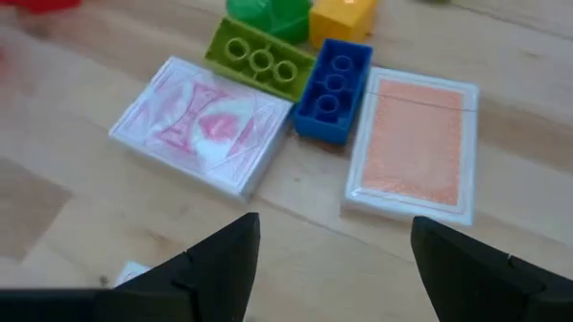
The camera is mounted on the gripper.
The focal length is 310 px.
To tow the orange-backed deck at [414, 149] farther from the lime green brick at [261, 58], which way should the robot drag it, right or left?
right
In a left-right flipped copy of this image, is the pink-backed card deck at [204, 125] to the left or right of the gripper?
right
Seen from the camera, in which direction would pushing the orange-backed deck at [414, 149] sideways first bring it nearer to the pink-backed card deck at [204, 125]: right or left?
left
Suppose the image is rotated 180 degrees. Which of the orange-backed deck at [414, 149] or the blue brick at [334, 88] would end up nearer the top edge?
the orange-backed deck
